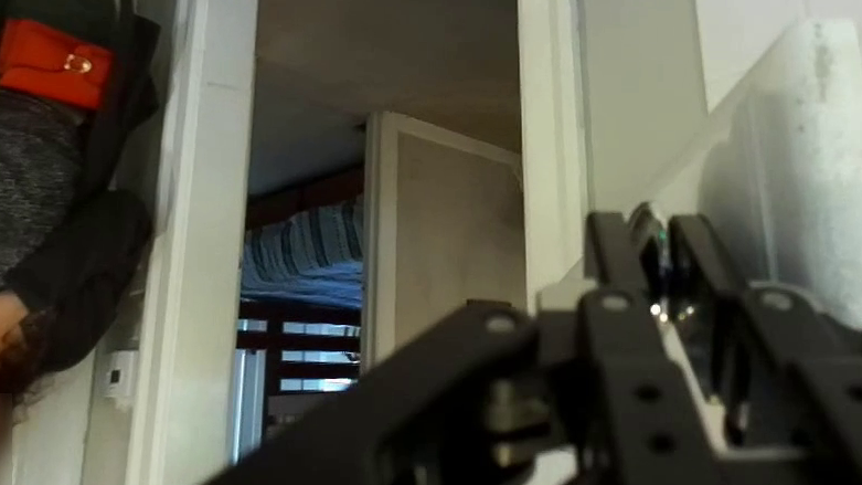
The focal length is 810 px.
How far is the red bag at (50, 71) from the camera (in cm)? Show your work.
Physical size ≈ 12.1 cm
Endpoints: (44, 97), (61, 32)
Size in pixels = √((61 − 44)² + (97 − 32)²) = 67 px
Depth = focal length × physical size / size in pixels = 810 × 12.1 / 67 = 146.3 cm
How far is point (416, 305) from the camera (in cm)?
428.5
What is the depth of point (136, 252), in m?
1.529
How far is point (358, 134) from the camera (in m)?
4.537
